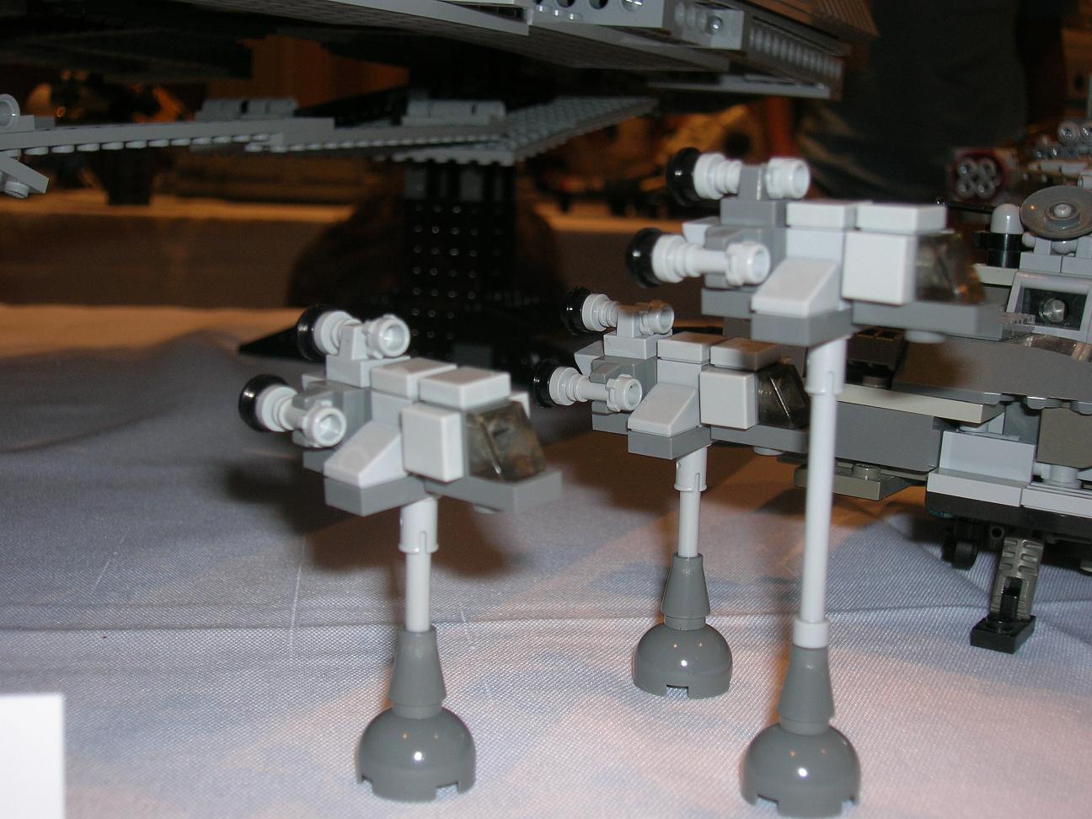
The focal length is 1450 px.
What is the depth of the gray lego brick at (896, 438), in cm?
25.4
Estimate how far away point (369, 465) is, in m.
0.18
